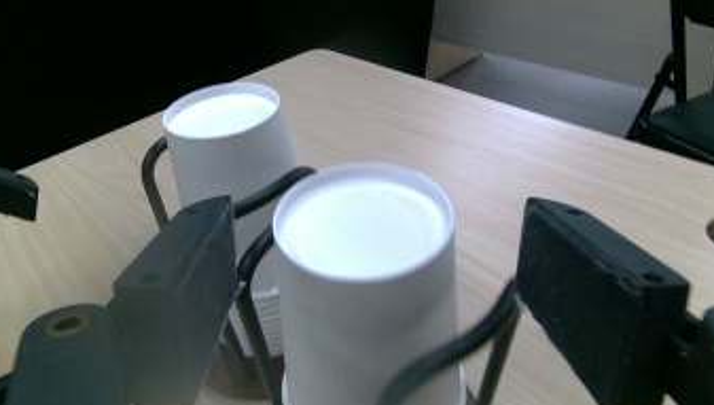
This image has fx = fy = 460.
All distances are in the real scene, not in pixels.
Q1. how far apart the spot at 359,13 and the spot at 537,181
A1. Approx. 37 in.

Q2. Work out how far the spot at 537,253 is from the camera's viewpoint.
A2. Approx. 4 in.

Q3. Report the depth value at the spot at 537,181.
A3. Approx. 16 in.

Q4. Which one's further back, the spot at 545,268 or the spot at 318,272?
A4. The spot at 318,272.

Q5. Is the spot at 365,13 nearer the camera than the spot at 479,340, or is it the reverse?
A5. The spot at 479,340.

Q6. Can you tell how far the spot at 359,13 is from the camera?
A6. Approx. 47 in.

